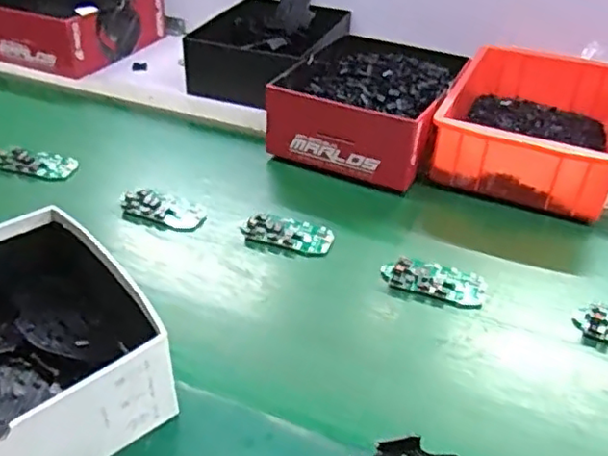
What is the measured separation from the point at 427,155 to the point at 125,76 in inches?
19.82

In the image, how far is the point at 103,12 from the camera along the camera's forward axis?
97.1cm

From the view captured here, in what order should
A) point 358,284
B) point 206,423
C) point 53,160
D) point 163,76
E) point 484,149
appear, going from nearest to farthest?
1. point 206,423
2. point 358,284
3. point 484,149
4. point 53,160
5. point 163,76

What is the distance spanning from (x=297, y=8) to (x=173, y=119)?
26.0 cm

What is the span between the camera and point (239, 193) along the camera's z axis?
734 millimetres

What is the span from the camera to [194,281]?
0.59 metres

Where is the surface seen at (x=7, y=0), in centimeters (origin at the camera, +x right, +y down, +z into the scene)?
(-49.8, -38.2, 104.6)

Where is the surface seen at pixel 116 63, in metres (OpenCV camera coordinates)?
(-0.300, -0.265, 1.001)

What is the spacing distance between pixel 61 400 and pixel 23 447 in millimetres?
35

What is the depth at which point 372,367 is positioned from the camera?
0.53m

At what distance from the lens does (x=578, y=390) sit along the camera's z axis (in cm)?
51.0

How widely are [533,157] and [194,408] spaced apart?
1.441ft

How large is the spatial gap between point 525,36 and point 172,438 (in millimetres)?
809

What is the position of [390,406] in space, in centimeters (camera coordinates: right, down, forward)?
(6.9, 14.3, 49.8)

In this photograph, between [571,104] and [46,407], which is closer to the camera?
[46,407]

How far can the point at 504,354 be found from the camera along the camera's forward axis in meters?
0.54

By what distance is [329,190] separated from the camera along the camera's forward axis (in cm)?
73.9

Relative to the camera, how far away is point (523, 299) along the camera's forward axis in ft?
1.93

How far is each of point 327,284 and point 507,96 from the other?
47.7 cm

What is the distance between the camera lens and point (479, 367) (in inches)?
20.75

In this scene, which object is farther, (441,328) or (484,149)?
(484,149)

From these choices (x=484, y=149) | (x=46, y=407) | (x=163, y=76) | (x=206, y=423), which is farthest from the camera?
(x=163, y=76)
